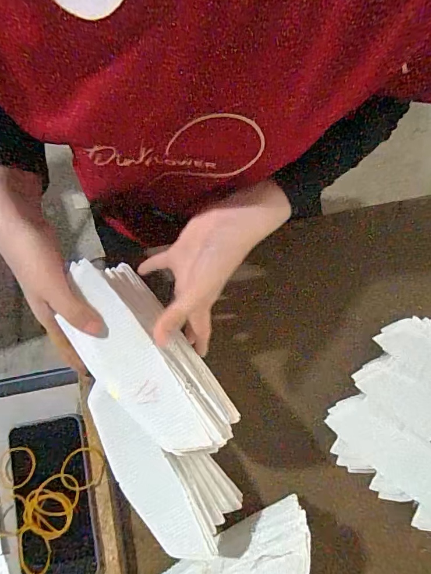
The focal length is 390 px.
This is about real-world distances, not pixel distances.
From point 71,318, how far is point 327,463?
0.300 m

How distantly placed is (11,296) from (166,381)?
39.09 inches

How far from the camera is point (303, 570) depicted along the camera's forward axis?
1.110 feet

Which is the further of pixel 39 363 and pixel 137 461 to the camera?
pixel 39 363

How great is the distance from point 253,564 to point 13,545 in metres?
0.248

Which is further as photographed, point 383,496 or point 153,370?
point 383,496

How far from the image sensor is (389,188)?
1167mm

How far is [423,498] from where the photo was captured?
1.290 feet

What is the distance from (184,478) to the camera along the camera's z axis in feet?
1.157

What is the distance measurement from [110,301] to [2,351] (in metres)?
0.942

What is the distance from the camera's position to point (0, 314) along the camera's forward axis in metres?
1.119

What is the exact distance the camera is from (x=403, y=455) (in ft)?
1.305

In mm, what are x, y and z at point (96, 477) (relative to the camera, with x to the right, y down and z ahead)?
(-124, 197, 400)

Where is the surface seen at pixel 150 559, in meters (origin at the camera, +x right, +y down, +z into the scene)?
(-0.068, 0.284, 0.403)

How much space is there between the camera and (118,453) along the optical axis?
34.8 cm

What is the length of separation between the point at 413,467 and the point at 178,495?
242 mm

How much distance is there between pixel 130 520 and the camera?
40.6 cm

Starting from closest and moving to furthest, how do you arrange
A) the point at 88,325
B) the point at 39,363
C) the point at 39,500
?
the point at 88,325 → the point at 39,500 → the point at 39,363

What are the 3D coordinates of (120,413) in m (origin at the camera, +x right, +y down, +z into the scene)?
(-0.085, 0.113, 0.345)

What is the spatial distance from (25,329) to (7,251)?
2.963ft

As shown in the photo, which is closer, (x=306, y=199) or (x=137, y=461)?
(x=137, y=461)

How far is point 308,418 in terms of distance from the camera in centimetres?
41.6

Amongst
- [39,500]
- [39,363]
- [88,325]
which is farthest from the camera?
[39,363]
